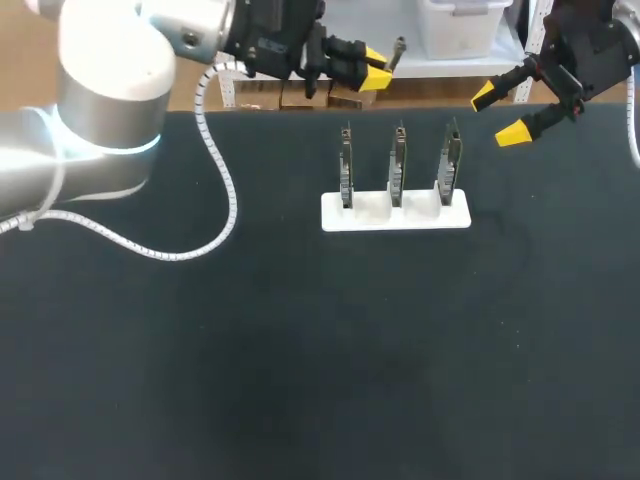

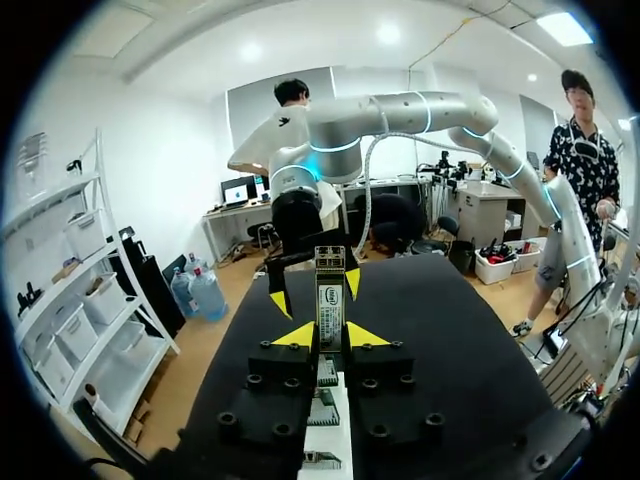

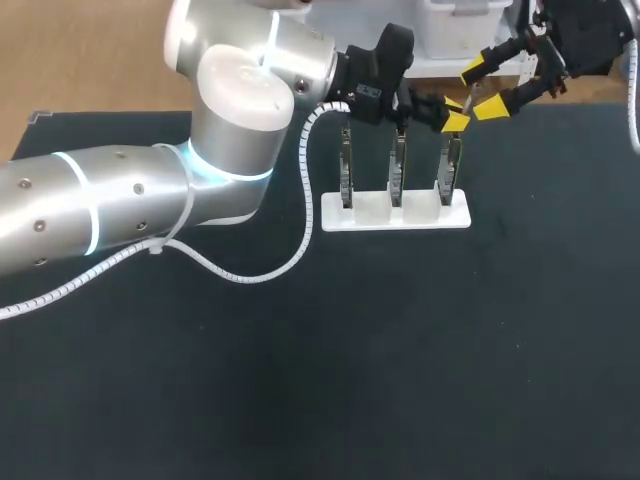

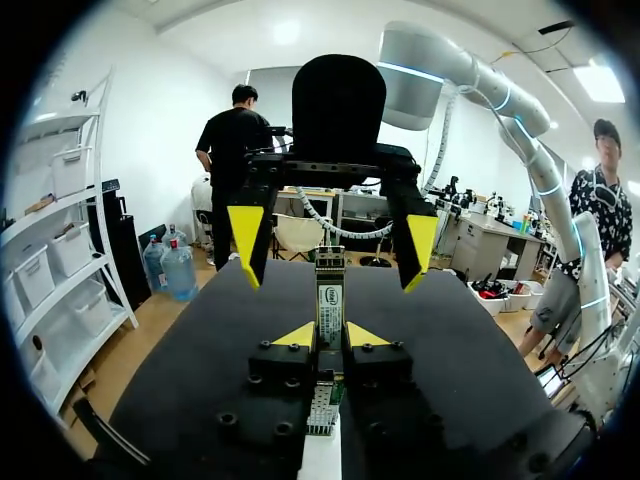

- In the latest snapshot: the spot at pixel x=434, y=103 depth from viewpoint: 0.22 meters
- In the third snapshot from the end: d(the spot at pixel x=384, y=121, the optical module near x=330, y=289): 0.35 meters
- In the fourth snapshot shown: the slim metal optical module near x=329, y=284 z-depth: 0.12 meters
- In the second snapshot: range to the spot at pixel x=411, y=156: 2.68 meters
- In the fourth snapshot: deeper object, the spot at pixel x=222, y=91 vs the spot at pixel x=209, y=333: The spot at pixel x=222, y=91
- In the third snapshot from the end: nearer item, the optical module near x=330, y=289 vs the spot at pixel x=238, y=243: The optical module near x=330, y=289
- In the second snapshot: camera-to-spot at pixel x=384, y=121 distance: 0.33 meters
